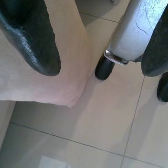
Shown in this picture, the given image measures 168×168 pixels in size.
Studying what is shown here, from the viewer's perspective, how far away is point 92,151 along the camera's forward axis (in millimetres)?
653

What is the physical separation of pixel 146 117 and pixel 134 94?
11.9 cm

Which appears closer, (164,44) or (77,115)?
(164,44)

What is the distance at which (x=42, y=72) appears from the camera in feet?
0.293

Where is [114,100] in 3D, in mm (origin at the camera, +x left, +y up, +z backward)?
(-135, -76, -633)

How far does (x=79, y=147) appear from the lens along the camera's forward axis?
2.149 feet

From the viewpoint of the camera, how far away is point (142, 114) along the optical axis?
0.625 m

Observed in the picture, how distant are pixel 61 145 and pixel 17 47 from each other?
2.263 feet

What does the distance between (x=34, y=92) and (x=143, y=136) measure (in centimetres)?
55.7

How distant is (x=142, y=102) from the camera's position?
0.626 meters

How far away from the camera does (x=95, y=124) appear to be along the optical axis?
0.638 meters

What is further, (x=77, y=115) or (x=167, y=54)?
(x=77, y=115)

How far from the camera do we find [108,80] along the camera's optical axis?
0.648 m

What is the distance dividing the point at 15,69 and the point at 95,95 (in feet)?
1.516

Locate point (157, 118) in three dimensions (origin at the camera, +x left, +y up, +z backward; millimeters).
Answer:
(-332, -155, -627)

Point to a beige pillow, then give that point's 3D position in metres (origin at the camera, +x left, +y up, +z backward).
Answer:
[17, 80], at (0.103, 0.006, -0.224)

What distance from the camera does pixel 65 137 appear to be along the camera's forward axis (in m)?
0.669

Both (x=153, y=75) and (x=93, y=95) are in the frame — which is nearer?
(x=153, y=75)
